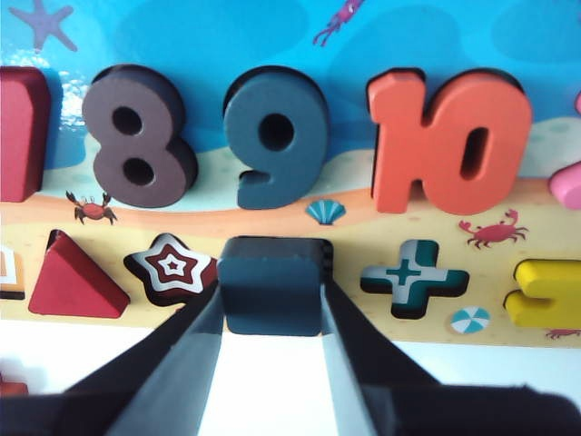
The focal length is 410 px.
The distance from pixel (450, 238) to the cube near (269, 294) is 6.0 centimetres.
The camera is separated from pixel (537, 59) by 10.1 centimetres.
The z-distance from the camera to pixel (450, 238) is 13.1 centimetres.
